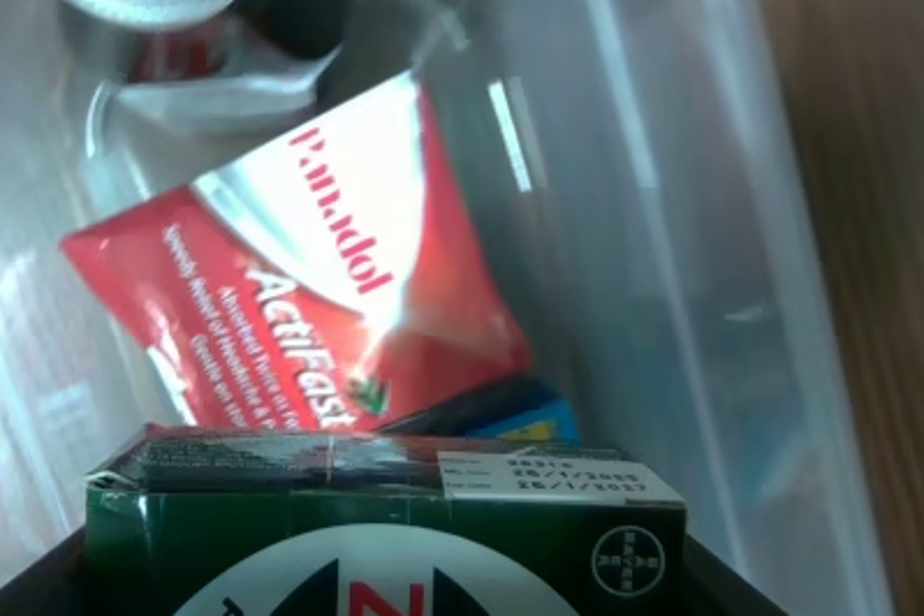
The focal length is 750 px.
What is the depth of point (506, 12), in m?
0.199
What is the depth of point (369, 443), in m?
0.092
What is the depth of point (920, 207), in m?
0.216
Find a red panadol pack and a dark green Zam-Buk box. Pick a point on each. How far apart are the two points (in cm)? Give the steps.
Red panadol pack: pixel (290, 276), depth ≈ 15.9 cm
Dark green Zam-Buk box: pixel (348, 577), depth ≈ 7.5 cm
Offset in the image plane ≈ 3.7 cm
Depth offset = 15.9 - 7.5 = 8.4 cm
Straight-line distance = sqrt(offset in the image plane^2 + depth offset^2) = sqrt(3.7^2 + 8.4^2) = 9.2 cm
